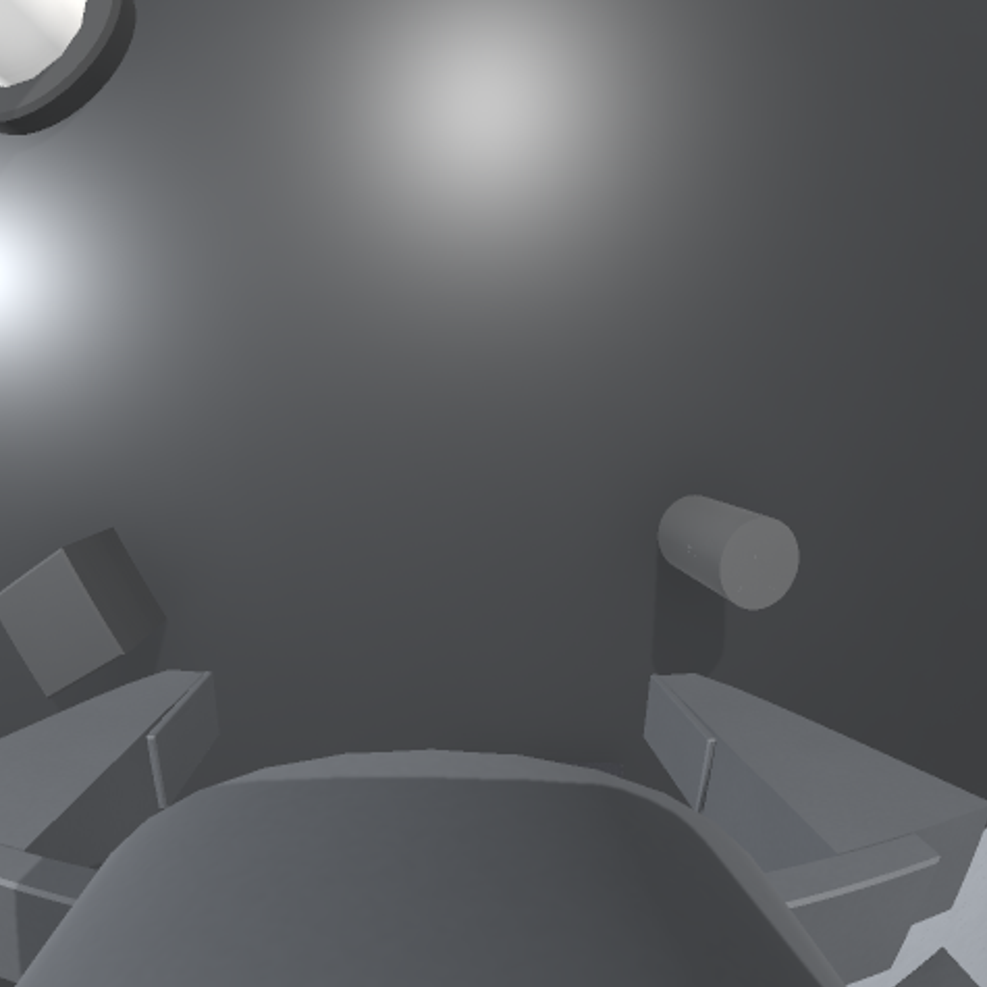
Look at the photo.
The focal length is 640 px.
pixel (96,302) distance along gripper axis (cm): 12.0
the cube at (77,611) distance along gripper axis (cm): 8.2
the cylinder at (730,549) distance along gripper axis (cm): 7.3
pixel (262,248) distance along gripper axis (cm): 12.1
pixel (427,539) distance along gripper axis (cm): 12.7
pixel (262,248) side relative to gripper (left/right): left
